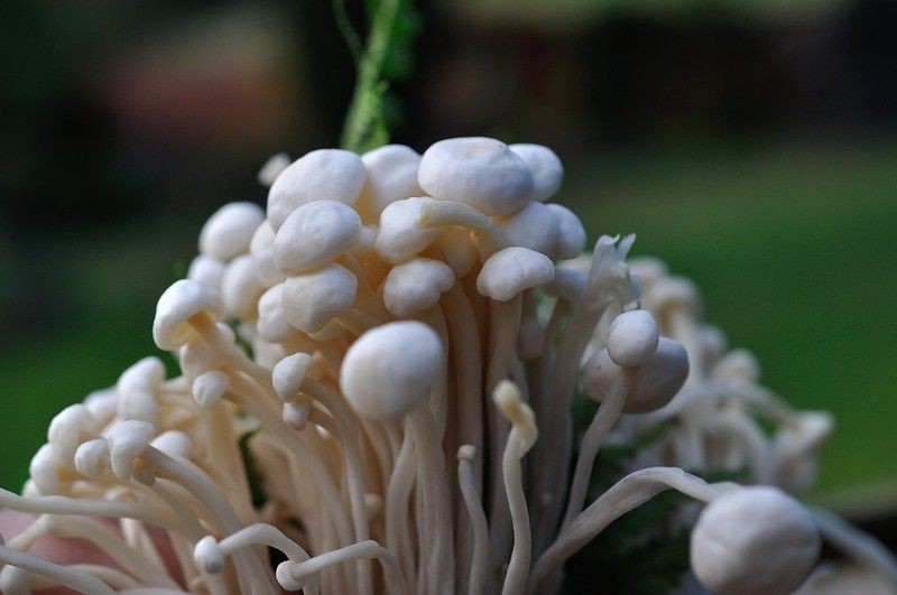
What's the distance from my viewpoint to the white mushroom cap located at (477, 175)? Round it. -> Roughly 0.16m
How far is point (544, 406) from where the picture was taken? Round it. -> Roughly 0.18m
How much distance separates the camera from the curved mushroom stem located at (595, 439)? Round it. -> Roughly 0.17m
